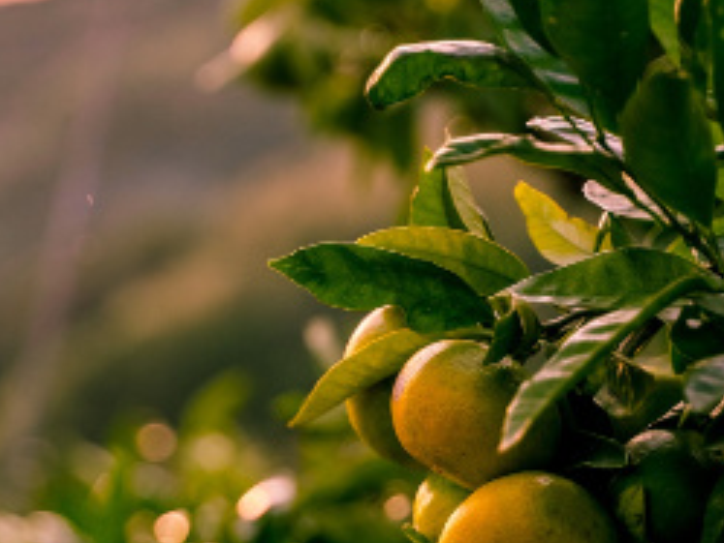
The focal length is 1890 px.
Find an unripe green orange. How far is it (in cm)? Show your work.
Pixel: (463, 413)
Endpoints: (402, 370), (542, 466)
Size in the image = sqrt((542 - 402)^2 + (466 - 370)^2) = 170 px
Actual size: about 6.1 cm
Depth = focal length * actual size / size in the image = 1890 * 6.1 / 170 = 67.8 cm
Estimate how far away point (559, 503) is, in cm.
65.3
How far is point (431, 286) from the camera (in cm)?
69.2
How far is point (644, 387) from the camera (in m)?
0.73
